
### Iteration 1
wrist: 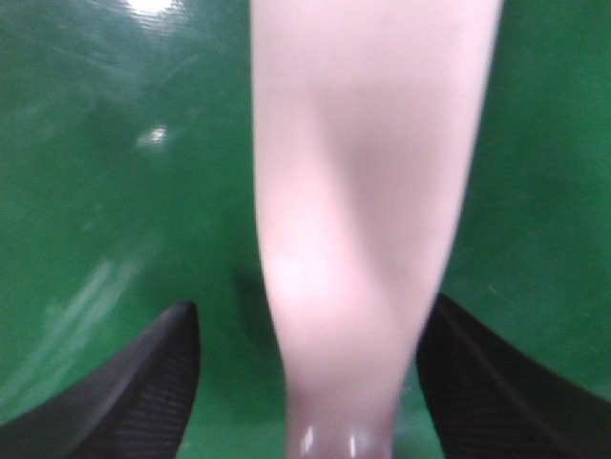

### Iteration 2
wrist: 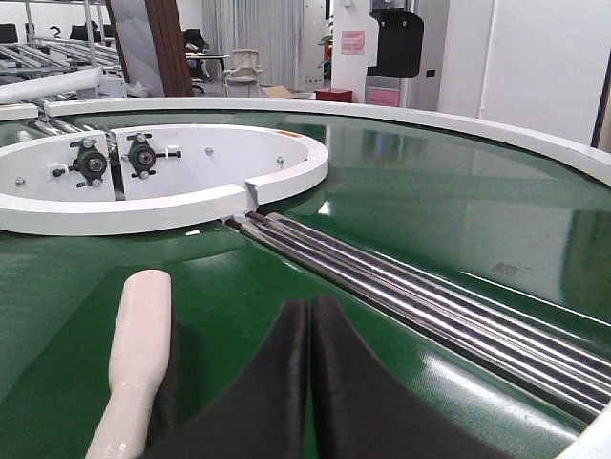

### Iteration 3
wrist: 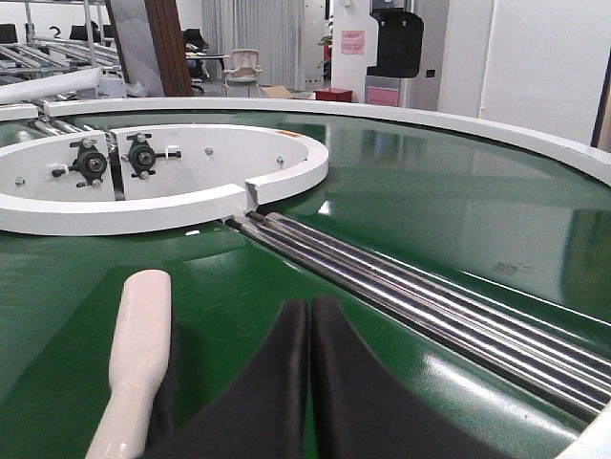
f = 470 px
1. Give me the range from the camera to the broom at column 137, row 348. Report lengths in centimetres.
30.8 cm
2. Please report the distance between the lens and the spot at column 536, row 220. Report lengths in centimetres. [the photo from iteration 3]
69.4 cm
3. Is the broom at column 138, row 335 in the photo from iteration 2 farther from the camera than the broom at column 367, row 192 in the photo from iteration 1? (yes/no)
yes
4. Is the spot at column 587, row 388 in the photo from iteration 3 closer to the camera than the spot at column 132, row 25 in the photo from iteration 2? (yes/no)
yes
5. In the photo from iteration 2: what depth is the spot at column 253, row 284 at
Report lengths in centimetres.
50.6 cm
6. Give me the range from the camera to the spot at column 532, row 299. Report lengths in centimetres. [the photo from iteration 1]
16.9 cm
